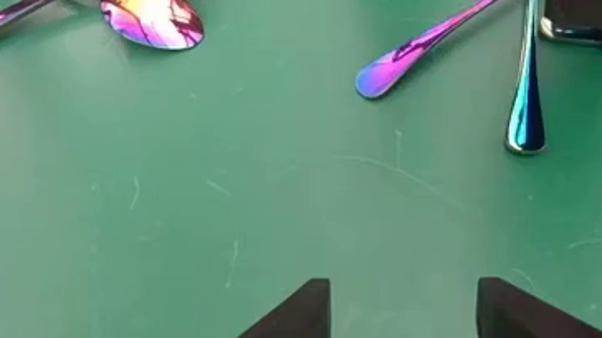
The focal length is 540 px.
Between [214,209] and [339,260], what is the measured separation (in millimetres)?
64

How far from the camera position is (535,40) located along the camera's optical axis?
0.279 m

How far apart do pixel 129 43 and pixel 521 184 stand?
0.760 ft

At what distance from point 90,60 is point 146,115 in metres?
0.061

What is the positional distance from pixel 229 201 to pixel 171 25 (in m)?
0.125

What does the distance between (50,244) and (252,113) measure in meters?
0.111

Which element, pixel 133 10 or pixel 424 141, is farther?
pixel 133 10

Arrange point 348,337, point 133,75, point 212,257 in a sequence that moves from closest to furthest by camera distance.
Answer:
point 348,337 → point 212,257 → point 133,75

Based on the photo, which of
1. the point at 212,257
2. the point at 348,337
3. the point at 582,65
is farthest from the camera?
the point at 582,65

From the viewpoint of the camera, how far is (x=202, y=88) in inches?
11.56

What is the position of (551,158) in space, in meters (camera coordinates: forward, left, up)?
(0.234, -0.114, 0.005)

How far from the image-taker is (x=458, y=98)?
0.866ft

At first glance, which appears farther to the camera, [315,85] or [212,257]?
[315,85]

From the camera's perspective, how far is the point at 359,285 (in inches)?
8.33

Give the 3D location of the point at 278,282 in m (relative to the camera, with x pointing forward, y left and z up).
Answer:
(0.218, 0.009, -0.047)

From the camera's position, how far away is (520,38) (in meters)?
0.282

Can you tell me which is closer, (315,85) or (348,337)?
(348,337)

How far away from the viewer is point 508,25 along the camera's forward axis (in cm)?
28.9

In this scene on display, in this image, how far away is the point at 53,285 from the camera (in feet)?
0.768

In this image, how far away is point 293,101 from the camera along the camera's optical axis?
279mm

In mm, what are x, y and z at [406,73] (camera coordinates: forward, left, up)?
(279, -55, 49)

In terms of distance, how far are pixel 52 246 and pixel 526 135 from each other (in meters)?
0.221

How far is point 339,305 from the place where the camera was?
0.683 ft
